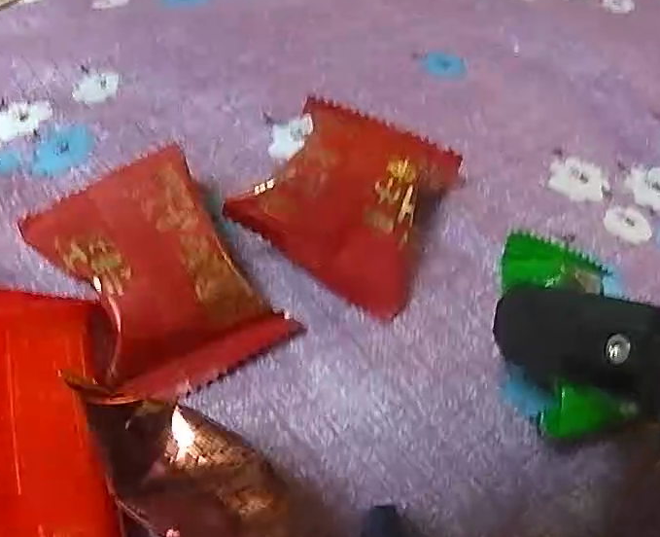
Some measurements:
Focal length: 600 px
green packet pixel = (554, 271)
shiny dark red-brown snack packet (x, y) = (214, 490)
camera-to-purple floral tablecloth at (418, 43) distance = 26.4 cm
